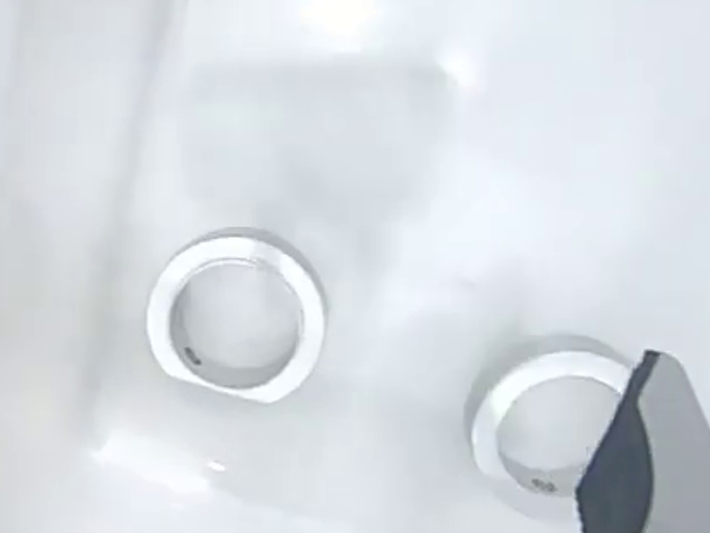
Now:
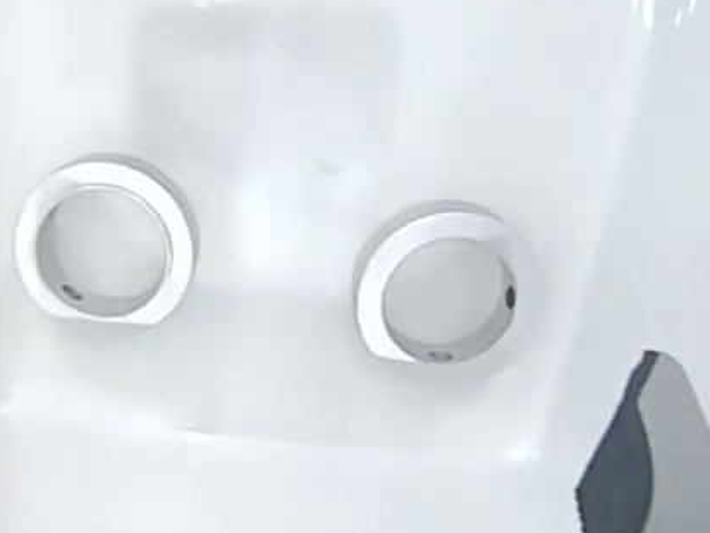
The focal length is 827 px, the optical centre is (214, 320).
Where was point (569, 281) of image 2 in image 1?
hidden
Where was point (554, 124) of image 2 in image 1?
[703, 281]
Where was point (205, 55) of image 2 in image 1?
[372, 153]
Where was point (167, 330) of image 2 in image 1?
[279, 411]
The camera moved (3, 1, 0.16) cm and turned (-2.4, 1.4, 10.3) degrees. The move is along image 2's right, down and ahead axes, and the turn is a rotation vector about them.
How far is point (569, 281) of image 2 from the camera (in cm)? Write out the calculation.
In image 1: hidden, so can't triangulate
Depth by eye ≈ 23.1 cm
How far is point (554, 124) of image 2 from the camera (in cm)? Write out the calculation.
In image 1: (703, 281)
Lens distortion: too large to triangulate
Depth by eye ≈ 21.6 cm
